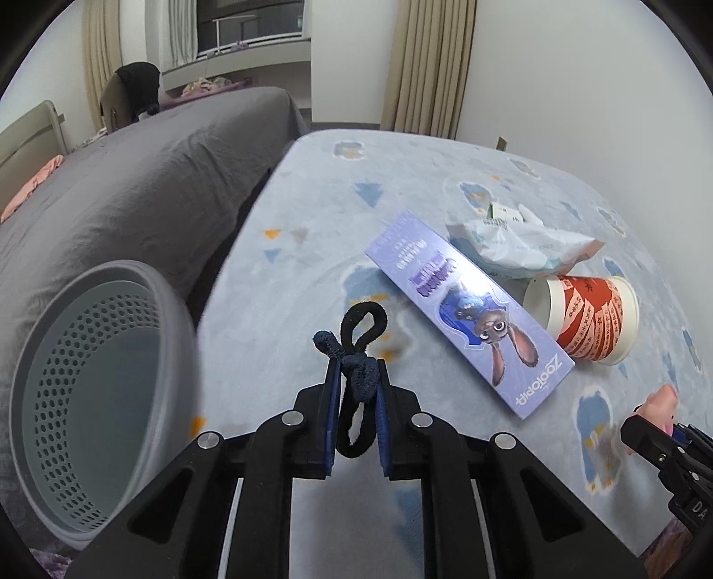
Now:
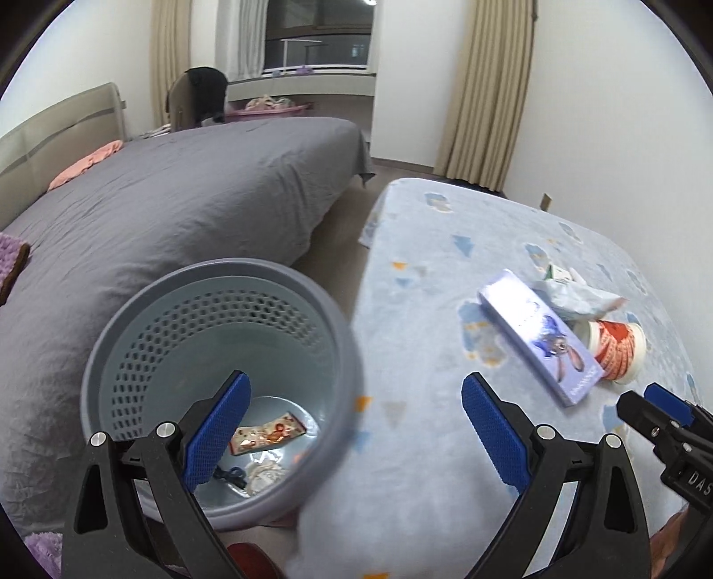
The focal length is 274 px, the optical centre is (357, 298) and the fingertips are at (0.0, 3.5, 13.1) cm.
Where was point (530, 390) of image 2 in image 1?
[452, 396]
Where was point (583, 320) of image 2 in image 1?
[539, 278]
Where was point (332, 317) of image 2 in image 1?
[162, 317]
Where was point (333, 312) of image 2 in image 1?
[166, 311]
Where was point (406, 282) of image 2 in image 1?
[276, 253]
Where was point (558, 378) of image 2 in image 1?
[494, 379]
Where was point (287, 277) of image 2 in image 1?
[139, 276]
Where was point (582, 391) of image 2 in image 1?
[536, 397]
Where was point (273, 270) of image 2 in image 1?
[130, 270]
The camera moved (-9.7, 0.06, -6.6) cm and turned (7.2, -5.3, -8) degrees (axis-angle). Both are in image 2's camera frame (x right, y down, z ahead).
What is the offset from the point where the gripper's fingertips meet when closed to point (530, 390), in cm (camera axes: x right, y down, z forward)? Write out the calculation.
Same point in image 1: (452, 396)
Lens distortion: too large to triangulate
Estimated depth ≈ 20.3 cm
Right of the camera ≈ 15.8 cm
Down from the camera ≈ 8.4 cm
Offset = (right, down, depth) - fingertips = (15.8, 8.4, 20.3) - (0.0, 3.5, 13.1) = (15.8, 4.9, 7.2) cm
If I closed now, would that point be between the fingertips? no
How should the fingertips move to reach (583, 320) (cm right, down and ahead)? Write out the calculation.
Same point in image 1: (539, 278)
Lens distortion: too large to triangulate
Estimated depth ≈ 20.8 cm
Right of the camera ≈ 23.1 cm
Down from the camera ≈ 2.2 cm
Offset = (right, down, depth) - fingertips = (23.1, 2.2, 20.8) - (0.0, 3.5, 13.1) = (23.1, -1.3, 7.7) cm
If I closed now, would that point be between the fingertips? no
